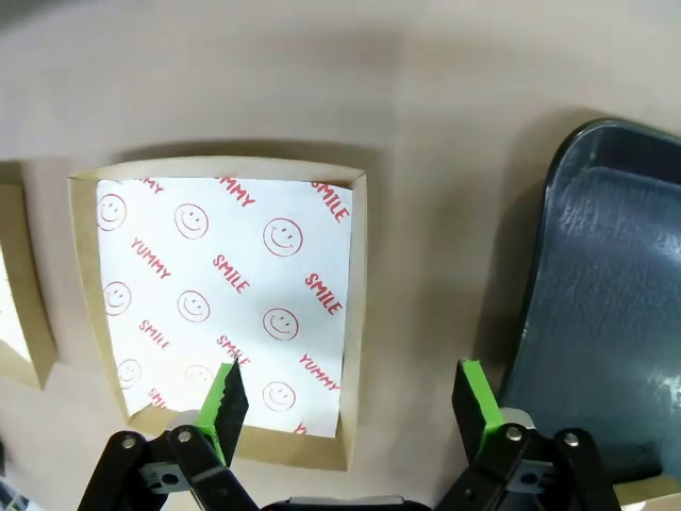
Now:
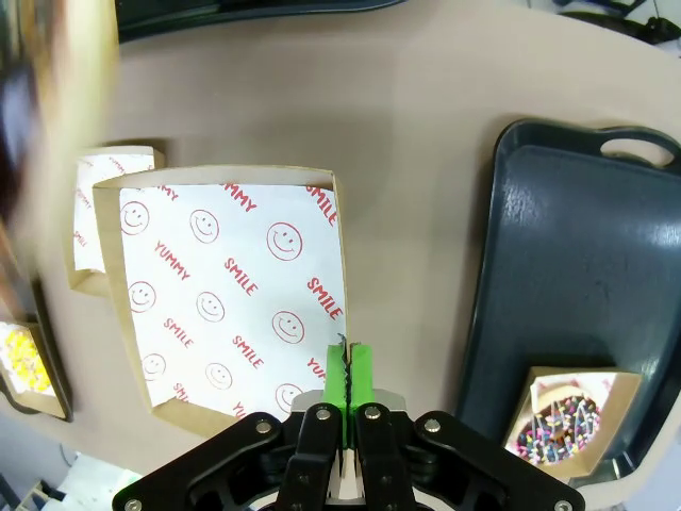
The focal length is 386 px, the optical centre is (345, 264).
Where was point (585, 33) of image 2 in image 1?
out of view
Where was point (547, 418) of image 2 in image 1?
out of view
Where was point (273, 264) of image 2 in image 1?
moved
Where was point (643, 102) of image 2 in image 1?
out of view
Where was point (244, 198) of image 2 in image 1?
moved
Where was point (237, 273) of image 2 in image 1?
moved
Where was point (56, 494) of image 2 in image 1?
out of view
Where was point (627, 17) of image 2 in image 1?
out of view
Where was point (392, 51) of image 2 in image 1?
out of view
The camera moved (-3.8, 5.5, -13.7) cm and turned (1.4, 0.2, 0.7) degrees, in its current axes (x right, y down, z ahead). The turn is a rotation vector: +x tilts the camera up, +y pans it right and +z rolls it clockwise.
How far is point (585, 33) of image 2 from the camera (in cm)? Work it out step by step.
Same point in image 1: out of view, so can't triangulate
Depth ≈ 23.3 cm
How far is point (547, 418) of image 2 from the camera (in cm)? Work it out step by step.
Same point in image 1: out of view, so can't triangulate
Depth ≈ 30.7 cm
